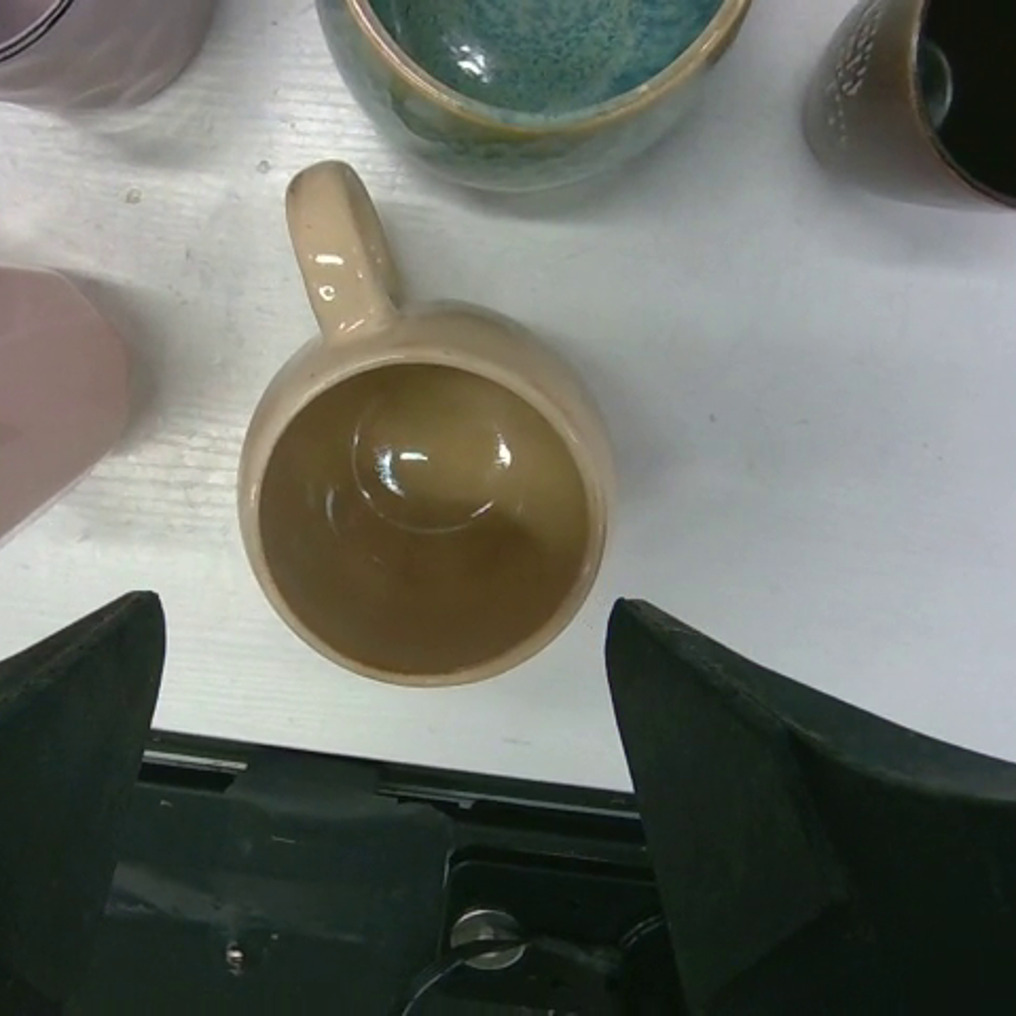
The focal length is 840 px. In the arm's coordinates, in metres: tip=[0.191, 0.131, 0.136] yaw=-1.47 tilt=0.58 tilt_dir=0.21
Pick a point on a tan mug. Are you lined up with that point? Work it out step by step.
Tan mug: pixel (426, 466)
Going straight down, the gripper lands at: (417, 450)
Offset right in the picture ≈ 0.002 m
Offset up in the picture ≈ -0.005 m
Picture right, in the arm's axes = (cos(yaw), sin(yaw)) = (cos(-1.47), sin(-1.47)) = (0.101, -0.995)
Picture up, in the arm's axes = (-sin(yaw), cos(yaw)) = (0.995, 0.101)
Move = offset right × picture right + offset up × picture up = 0.002 × (0.101, -0.995) + (-0.005) × (0.995, 0.101) = (-0.005, -0.002) m
Goal = tip + move = (0.191, 0.131) + (-0.005, -0.002) = (0.186, 0.129) m
Length of the move = √((-0.005)² + (-0.002)²) = 0.005 m
Lined up (within 0.02 m)? 0.005 < 0.02, so yes
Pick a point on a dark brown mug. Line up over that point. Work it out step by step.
Dark brown mug: pixel (1000, 94)
Going straight down, the gripper lands at: (417, 450)
Offset right in the picture ≈ 0.149 m
Offset up in the picture ≈ 0.104 m
Picture right, in the arm's axes = (cos(yaw), sin(yaw)) = (cos(-1.47), sin(-1.47)) = (0.101, -0.995)
Picture up, in the arm's axes = (-sin(yaw), cos(yaw)) = (0.995, 0.101)
Move = offset right × picture right + offset up × picture up = 0.149 × (0.101, -0.995) + 0.104 × (0.995, 0.101) = (0.119, -0.138) m
Goal = tip + move = (0.191, 0.131) + (0.119, -0.138) = (0.310, -0.007) m
Length of the move = √(0.119² + (-0.138)²) = 0.182 m
Lined up before moving (within 0.02 m)? 0.182 ≥ 0.02, so no
